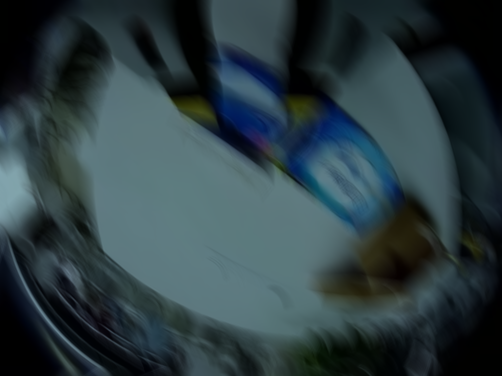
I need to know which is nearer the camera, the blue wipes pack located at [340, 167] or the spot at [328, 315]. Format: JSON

{"answer": "blue wipes pack located at [340, 167]"}

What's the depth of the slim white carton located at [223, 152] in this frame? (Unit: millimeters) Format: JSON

{"answer_mm": 176}

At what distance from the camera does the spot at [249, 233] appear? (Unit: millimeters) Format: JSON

{"answer_mm": 309}

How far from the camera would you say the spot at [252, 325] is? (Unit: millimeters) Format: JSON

{"answer_mm": 602}

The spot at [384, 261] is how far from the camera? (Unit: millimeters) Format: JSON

{"answer_mm": 198}

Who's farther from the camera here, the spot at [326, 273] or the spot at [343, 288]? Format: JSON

{"answer": "spot at [326, 273]"}

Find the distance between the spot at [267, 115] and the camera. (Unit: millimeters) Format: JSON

{"answer_mm": 158}

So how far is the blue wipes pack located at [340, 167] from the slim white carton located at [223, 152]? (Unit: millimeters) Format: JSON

{"answer_mm": 144}

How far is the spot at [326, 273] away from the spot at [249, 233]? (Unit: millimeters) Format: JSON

{"answer_mm": 226}

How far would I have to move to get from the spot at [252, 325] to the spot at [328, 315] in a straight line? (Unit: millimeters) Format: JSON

{"answer_mm": 365}

